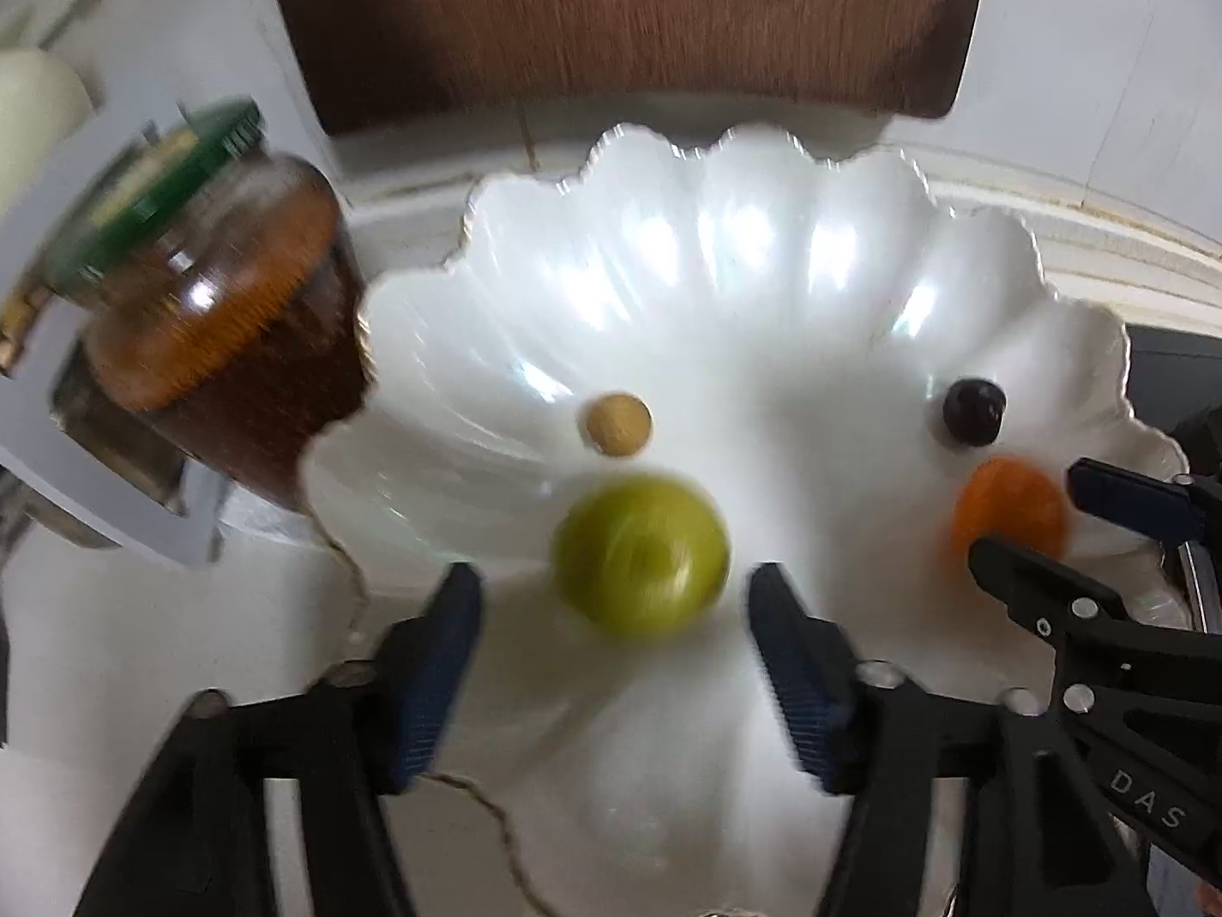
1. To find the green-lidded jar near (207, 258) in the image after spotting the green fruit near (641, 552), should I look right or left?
left
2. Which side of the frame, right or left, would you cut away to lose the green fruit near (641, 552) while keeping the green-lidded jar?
right
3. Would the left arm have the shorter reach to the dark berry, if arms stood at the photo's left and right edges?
no
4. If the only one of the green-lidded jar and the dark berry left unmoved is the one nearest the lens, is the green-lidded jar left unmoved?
yes
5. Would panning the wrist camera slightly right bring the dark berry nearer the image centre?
yes
